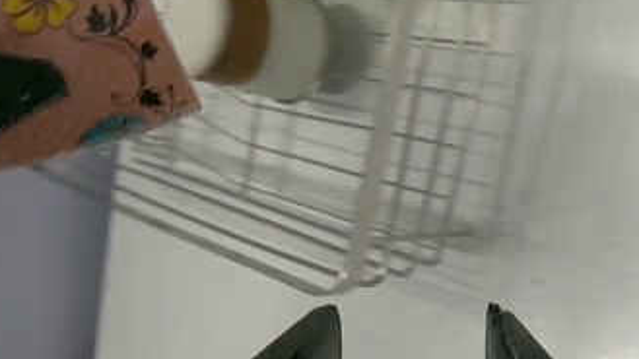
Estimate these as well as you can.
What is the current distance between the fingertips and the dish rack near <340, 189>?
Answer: Something like 39.4 cm.
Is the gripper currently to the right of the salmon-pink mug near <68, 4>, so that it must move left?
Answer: yes
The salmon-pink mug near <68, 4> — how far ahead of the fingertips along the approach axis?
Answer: The salmon-pink mug near <68, 4> is 15.6 cm ahead.
